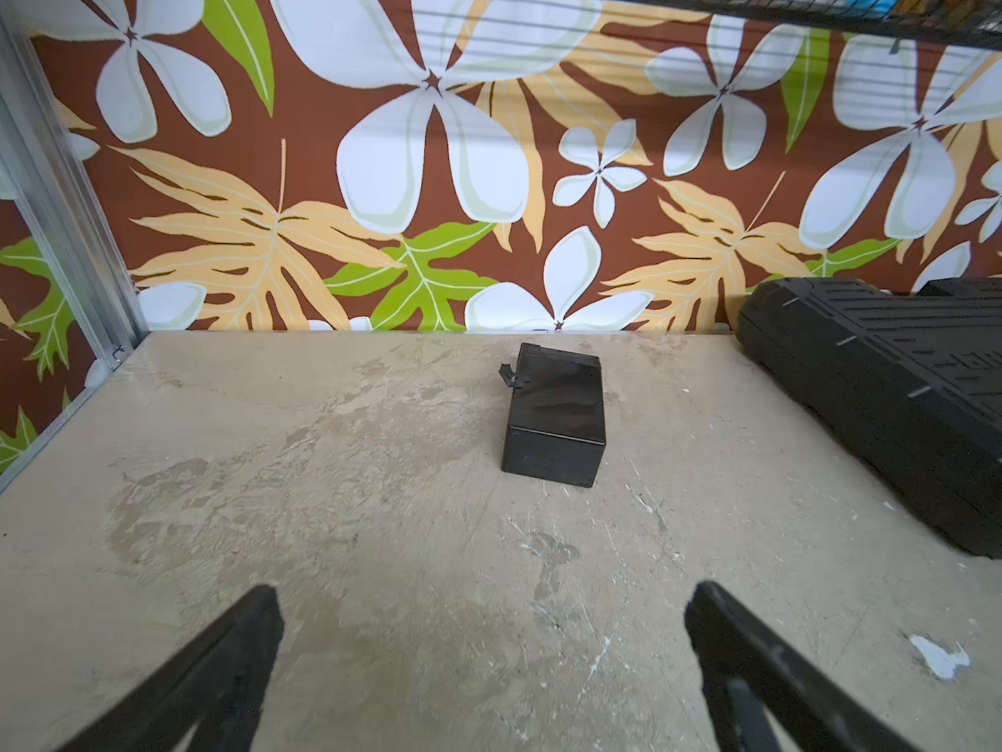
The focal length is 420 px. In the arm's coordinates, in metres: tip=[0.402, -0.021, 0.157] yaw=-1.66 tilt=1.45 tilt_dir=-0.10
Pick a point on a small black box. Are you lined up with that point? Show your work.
Small black box: pixel (554, 427)
Spot straight below the gripper: below the picture
Error right in the picture ≈ 0.053 m
Error up in the picture ≈ 0.171 m
Picture right, in the arm's axes = (cos(yaw), sin(yaw)) = (cos(-1.66), sin(-1.66)) = (-0.089, -0.996)
Picture up, in the arm's axes = (-sin(yaw), cos(yaw)) = (0.996, -0.089)
Move = error right * picture right + error up * picture up = 0.053 * (-0.089, -0.996) + 0.171 * (0.996, -0.089) = (0.166, -0.068) m
Target = tip + move = (0.402, -0.021) + (0.166, -0.068) = (0.568, -0.089) m
Length of the move = sqrt(0.166^2 + (-0.068)^2) = 0.179 m
Lined up (within 0.02 m)? 0.179 >= 0.02, so no
